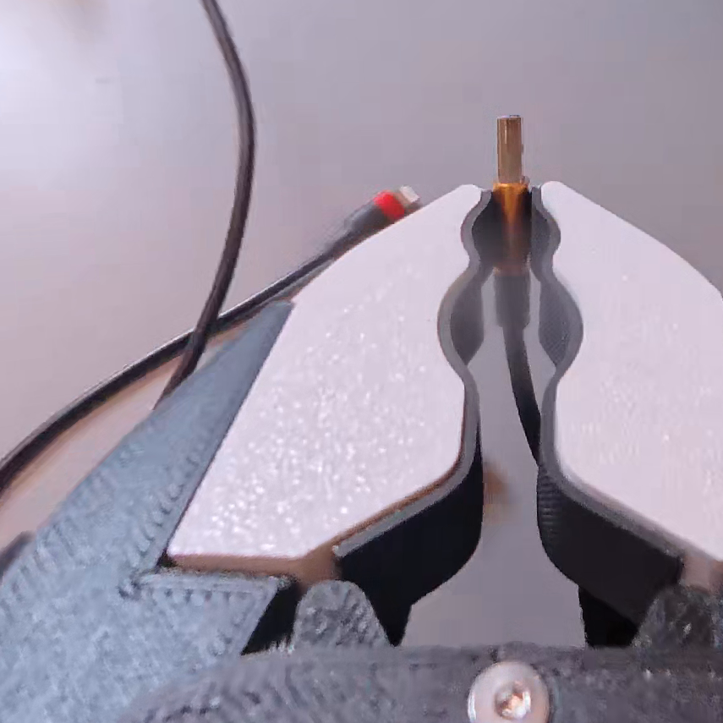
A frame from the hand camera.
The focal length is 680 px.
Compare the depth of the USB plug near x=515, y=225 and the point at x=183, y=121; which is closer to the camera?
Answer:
the USB plug near x=515, y=225
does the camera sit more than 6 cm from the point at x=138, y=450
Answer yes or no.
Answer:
yes
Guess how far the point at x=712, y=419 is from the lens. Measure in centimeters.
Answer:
About 7.3 cm from the camera.
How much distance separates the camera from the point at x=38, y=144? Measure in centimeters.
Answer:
I'd estimate 21.7 cm.
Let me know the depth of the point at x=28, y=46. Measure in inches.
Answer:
I'd estimate 8.9 in.
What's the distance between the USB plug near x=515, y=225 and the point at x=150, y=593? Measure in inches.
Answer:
About 3.4 in, straight-line.
